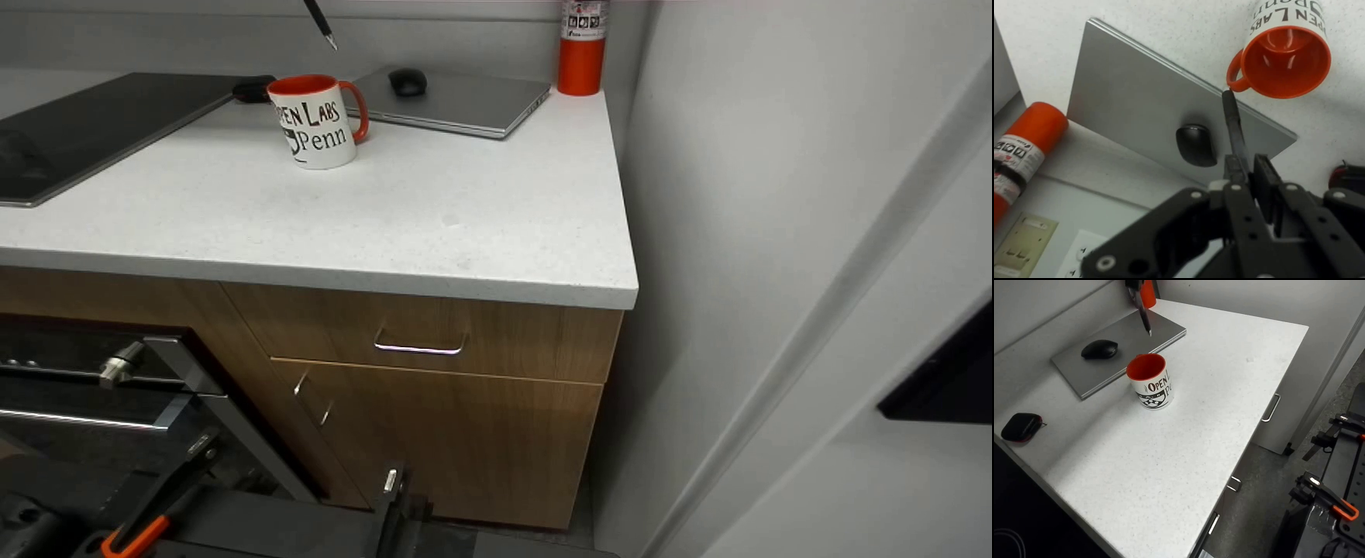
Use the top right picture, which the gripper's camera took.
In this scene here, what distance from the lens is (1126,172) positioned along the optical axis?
2.068 ft

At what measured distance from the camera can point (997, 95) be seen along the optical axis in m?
0.633

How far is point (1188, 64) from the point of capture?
0.422 metres

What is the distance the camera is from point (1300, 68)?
31.0 cm

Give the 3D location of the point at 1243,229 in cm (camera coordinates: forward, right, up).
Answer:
(9.2, 2.1, -2.9)

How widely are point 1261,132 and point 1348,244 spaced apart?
398 millimetres

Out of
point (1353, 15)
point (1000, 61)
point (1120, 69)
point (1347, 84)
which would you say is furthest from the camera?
point (1000, 61)

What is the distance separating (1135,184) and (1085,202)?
10.5 centimetres

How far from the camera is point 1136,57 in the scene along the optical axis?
41.8 centimetres

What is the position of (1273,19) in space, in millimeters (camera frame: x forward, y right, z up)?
(262, 88, 112)

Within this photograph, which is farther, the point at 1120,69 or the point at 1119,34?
the point at 1120,69

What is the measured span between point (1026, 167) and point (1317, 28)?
1.685ft

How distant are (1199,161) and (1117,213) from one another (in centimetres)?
20.5

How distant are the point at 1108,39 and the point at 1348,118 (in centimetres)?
37.3

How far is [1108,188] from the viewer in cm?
60.0

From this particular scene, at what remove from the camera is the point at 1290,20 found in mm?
250

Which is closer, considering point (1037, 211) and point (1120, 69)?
point (1120, 69)

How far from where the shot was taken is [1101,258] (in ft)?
0.288

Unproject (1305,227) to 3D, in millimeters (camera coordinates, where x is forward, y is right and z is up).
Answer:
(93, 42, -30)

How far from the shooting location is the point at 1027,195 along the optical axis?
56.3 centimetres

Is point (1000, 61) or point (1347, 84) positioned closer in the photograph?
point (1347, 84)

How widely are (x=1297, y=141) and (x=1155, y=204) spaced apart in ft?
1.013

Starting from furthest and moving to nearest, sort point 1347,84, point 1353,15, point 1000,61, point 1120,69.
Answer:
point 1000,61, point 1120,69, point 1347,84, point 1353,15
